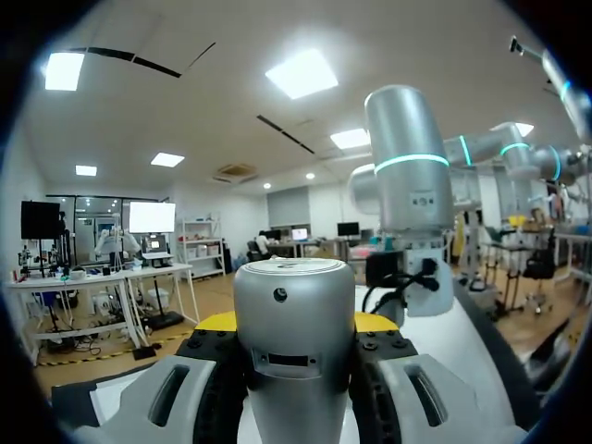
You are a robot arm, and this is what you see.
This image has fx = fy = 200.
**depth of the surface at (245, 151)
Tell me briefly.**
Close to 341 centimetres.

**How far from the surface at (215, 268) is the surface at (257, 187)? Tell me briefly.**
Best guess: 262 centimetres.

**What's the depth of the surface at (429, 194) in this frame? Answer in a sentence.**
The surface at (429, 194) sits about 17 centimetres away.

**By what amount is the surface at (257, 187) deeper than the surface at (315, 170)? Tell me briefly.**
Looks like 88 centimetres.

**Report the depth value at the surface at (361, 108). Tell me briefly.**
Depth: 229 centimetres.

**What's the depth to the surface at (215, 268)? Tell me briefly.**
489 centimetres, roughly.

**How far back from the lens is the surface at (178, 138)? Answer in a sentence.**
It's about 246 centimetres away.

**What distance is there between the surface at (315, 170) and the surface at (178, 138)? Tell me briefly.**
Around 325 centimetres.

